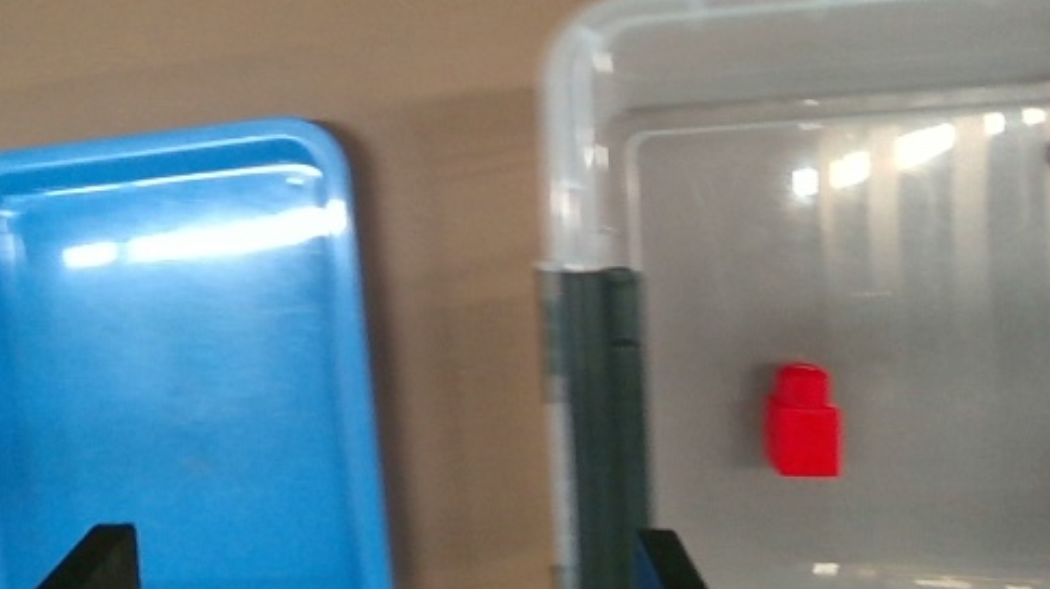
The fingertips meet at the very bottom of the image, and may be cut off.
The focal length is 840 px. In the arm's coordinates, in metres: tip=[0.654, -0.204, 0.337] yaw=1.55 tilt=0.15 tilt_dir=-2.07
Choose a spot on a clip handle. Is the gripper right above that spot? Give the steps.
Clip handle: pixel (592, 492)
Spot straight below the gripper: (496, 351)
Error right in the image: about 0.048 m
Error up in the image: about -0.034 m
Image right, in the arm's axes = (cos(yaw), sin(yaw)) = (cos(1.55), sin(1.55)) = (0.021, 1.000)
Image up, in the arm's axes = (-sin(yaw), cos(yaw)) = (-1.000, 0.021)
Move = error right * image right + error up * image up = 0.048 * (0.021, 1.000) + (-0.034) * (-1.000, 0.021) = (0.035, 0.047) m
New position = tip + move = (0.654, -0.204) + (0.035, 0.047) = (0.689, -0.157) m
Distance to move = sqrt(0.035^2 + 0.047^2) = 0.059 m
Lined up (within 0.02 m)? 0.059 >= 0.02, so no
